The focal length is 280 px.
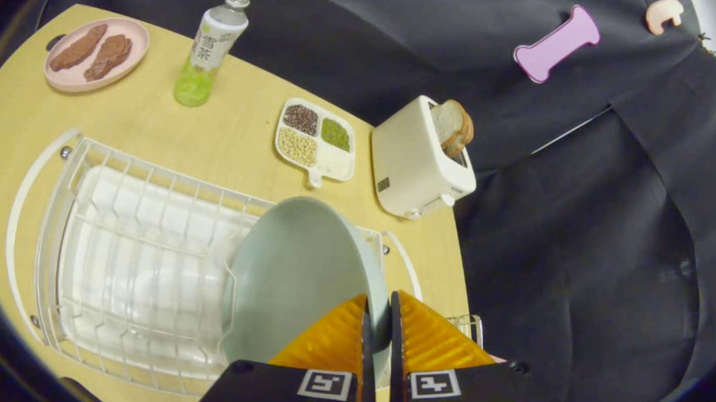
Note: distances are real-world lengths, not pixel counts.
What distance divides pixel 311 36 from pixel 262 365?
63.1 cm

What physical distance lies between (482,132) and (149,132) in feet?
2.870

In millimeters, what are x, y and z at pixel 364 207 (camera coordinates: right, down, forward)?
(12, 15, 538)

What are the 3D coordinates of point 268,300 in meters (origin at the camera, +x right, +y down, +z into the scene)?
(-0.090, 0.114, 0.253)

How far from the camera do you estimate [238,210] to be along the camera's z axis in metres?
0.362

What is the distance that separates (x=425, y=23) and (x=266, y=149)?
1.485 feet

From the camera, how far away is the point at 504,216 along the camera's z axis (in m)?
0.909

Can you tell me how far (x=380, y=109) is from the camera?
2.332ft

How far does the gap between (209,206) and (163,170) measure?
0.296ft

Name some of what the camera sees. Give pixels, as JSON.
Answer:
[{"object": "plate", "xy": [298, 275]}, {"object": "rack", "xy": [116, 258]}]

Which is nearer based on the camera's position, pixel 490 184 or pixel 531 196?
pixel 531 196

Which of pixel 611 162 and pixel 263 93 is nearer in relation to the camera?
pixel 263 93

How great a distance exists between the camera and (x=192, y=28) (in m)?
0.401

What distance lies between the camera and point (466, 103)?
69.8cm

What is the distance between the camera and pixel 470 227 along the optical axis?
3.295ft

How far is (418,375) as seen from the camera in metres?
0.068

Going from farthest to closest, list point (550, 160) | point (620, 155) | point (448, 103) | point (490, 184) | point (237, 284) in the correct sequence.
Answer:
point (490, 184) → point (550, 160) → point (620, 155) → point (448, 103) → point (237, 284)

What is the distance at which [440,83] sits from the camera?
0.637m
